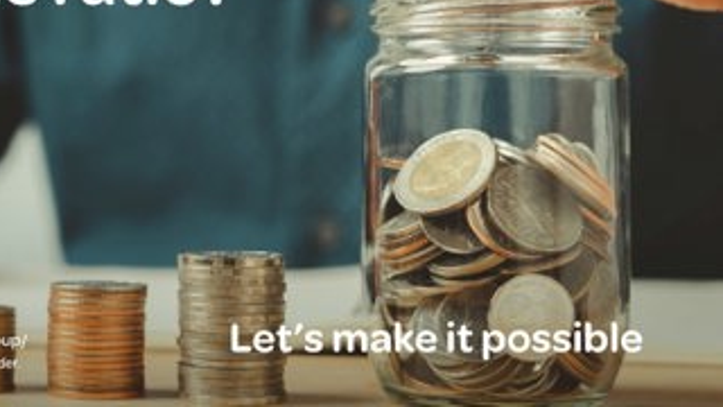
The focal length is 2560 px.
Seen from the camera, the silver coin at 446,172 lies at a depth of 58.8 centimeters.
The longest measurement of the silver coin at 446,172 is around 2.6 centimeters.
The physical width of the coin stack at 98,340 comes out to 2.2 centimeters.
